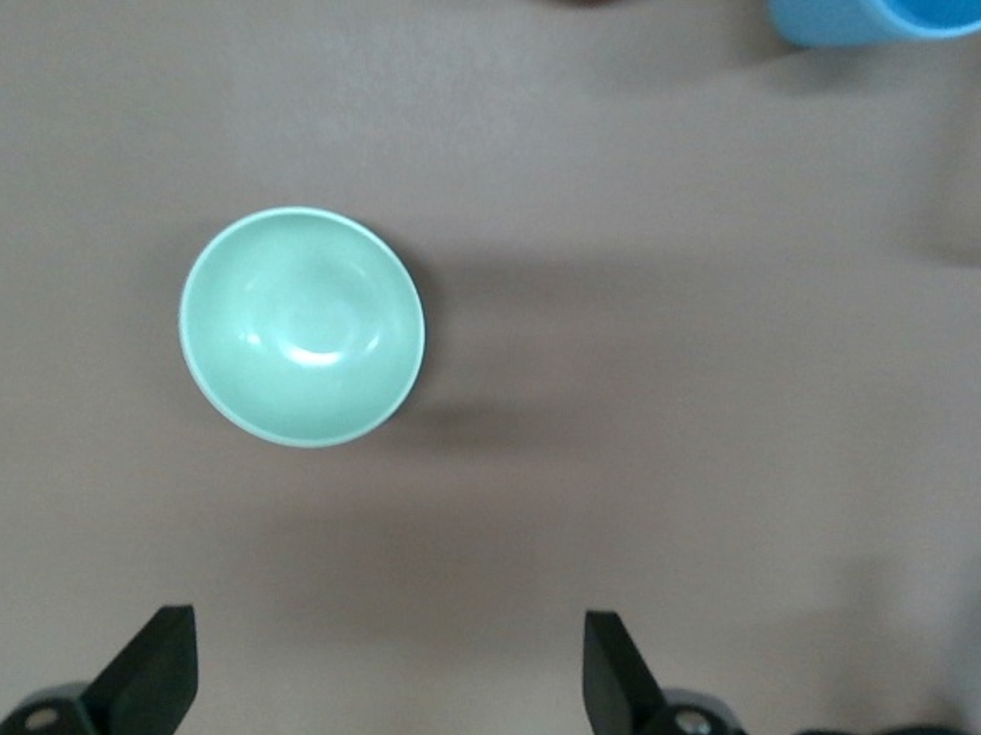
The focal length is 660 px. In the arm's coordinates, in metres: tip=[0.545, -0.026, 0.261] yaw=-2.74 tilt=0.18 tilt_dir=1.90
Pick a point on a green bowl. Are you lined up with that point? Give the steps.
Green bowl: pixel (301, 306)
Going straight down, the gripper lands at: (423, 355)
Gap right in the image ≈ -0.075 m
Gap up in the image ≈ 0.034 m
Image right, in the arm's axes = (cos(yaw), sin(yaw)) = (cos(-2.74), sin(-2.74)) = (-0.920, -0.391)
Image up, in the arm's axes = (-sin(yaw), cos(yaw)) = (0.391, -0.920)
Move = gap right · image right + gap up · image up = -0.075 · (-0.920, -0.391) + 0.034 · (0.391, -0.920) = (0.082, -0.002) m
Goal = tip + move = (0.545, -0.026) + (0.082, -0.002) = (0.627, -0.028) m
Length of the move = √(0.082² + (-0.002)²) = 0.082 m
Lined up (within 0.02 m)? 0.082 ≥ 0.02, so no
